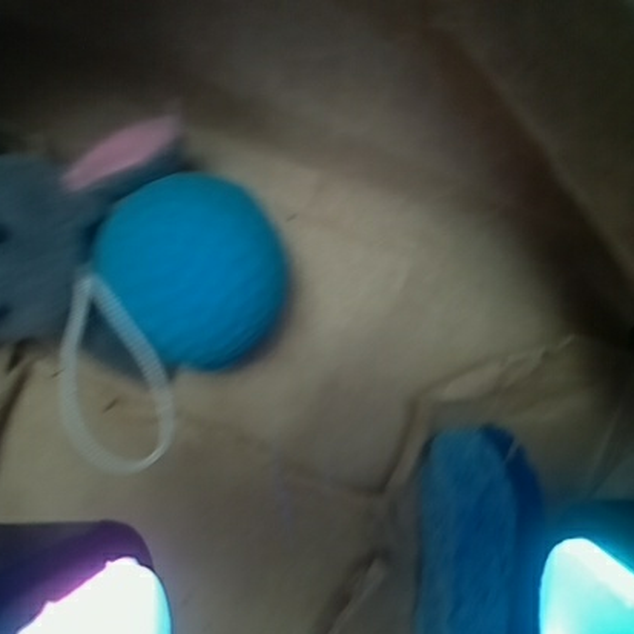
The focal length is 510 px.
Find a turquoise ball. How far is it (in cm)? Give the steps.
Position in the image: (189, 257)
Edge pixels: (132, 317), (265, 217)
Span in pixels = √((265 - 132)² + (317 - 217)²) = 166 px
Physical span ≈ 3.3 cm
Depth = focal length × physical span / span in pixels = 510 × 3.3 / 166 = 10.1 cm
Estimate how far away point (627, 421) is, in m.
0.13
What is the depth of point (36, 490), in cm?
13.3
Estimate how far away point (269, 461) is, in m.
0.14
